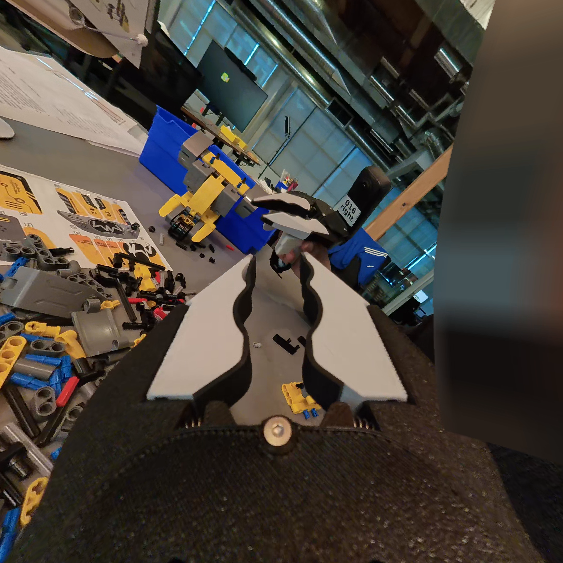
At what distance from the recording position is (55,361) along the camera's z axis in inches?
5.35

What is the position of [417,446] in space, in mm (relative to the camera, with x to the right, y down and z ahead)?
(30, 37, 53)

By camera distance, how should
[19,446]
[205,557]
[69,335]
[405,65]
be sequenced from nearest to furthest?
[205,557] → [19,446] → [69,335] → [405,65]

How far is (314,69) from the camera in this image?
178.95 inches

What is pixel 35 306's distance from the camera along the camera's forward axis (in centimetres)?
14.5

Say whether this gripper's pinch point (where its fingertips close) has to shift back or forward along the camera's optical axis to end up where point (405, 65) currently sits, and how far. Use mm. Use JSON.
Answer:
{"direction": "forward", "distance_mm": 3169}

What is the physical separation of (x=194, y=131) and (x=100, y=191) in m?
0.331

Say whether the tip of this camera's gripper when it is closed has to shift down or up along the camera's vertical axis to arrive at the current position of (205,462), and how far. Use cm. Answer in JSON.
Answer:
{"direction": "down", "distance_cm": 5.0}

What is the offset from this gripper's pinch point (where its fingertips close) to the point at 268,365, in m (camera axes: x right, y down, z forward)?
(-0.016, 0.115, 0.130)

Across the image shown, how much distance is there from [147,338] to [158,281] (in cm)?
18.9

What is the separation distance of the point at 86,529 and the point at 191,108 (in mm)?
3568

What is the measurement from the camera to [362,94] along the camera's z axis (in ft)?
13.991

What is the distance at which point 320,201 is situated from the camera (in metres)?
0.361

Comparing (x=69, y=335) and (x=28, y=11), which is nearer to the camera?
(x=69, y=335)

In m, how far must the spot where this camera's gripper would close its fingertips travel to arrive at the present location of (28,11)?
0.279

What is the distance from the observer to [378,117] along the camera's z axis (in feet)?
14.369

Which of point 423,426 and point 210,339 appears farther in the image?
point 210,339

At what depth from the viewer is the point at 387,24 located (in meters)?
3.092

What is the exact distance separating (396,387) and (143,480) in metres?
0.062

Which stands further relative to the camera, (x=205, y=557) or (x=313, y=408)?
(x=313, y=408)

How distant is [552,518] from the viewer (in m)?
0.162

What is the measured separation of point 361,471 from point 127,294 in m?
0.224

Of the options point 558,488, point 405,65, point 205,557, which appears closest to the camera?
point 205,557

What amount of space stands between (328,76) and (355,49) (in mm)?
885

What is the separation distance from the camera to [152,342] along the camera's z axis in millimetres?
78

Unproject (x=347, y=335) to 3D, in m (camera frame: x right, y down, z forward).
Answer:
(0.022, 0.019, 0.081)

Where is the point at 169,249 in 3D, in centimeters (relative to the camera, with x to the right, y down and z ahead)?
(-14.8, -4.3, 31.4)
